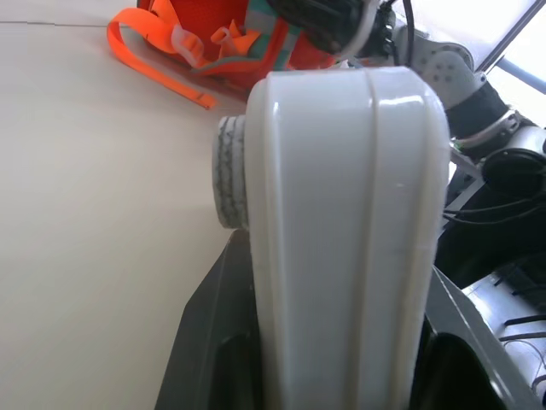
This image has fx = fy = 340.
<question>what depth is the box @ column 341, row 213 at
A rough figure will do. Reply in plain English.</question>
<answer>By my estimate, the box @ column 341, row 213 is 6 cm from the camera.</answer>
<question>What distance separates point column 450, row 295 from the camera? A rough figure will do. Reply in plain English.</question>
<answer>Point column 450, row 295 has a depth from the camera of 7 cm.</answer>
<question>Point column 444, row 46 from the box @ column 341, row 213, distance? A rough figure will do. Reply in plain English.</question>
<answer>Point column 444, row 46 and the box @ column 341, row 213 sit about 33 cm from each other.</answer>
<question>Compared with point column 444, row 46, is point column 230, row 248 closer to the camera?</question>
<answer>yes</answer>
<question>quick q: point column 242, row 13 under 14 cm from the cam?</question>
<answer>no</answer>
